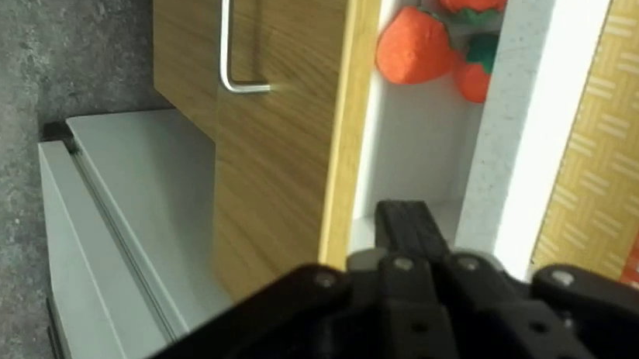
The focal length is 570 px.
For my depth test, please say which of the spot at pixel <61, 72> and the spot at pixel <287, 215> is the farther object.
The spot at pixel <61, 72>.

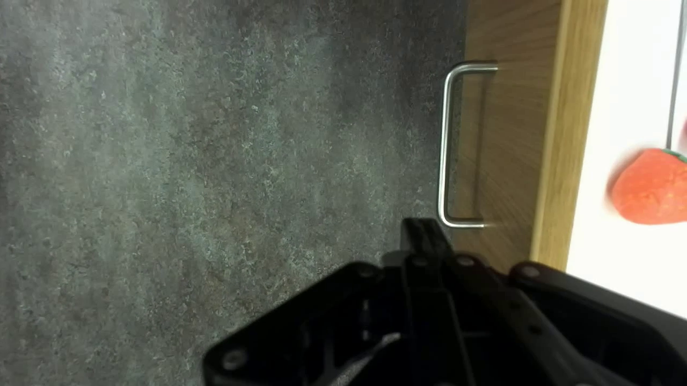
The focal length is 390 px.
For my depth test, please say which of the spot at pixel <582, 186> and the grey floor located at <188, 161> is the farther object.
The grey floor located at <188, 161>.

